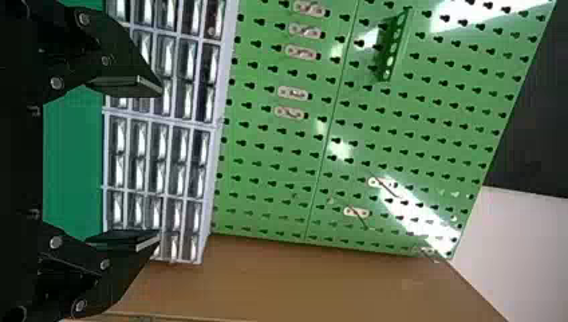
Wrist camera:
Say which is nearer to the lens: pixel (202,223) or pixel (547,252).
pixel (202,223)

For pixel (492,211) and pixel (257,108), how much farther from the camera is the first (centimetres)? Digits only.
27.8

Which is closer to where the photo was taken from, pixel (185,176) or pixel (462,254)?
pixel (185,176)

